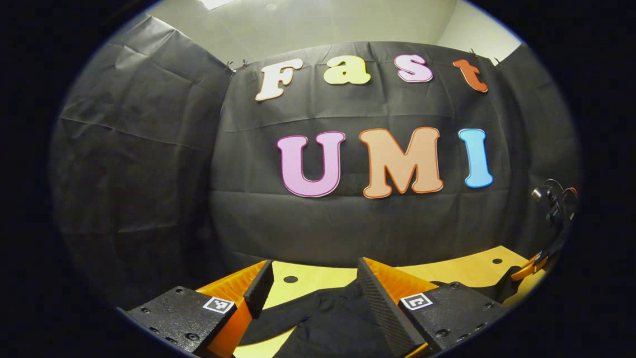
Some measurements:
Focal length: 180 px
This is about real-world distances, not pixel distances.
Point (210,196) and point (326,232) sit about 66.5 cm from each other.
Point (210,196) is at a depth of 84.6 cm.
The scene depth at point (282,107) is 78.3 cm.
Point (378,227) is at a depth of 61.5 cm.
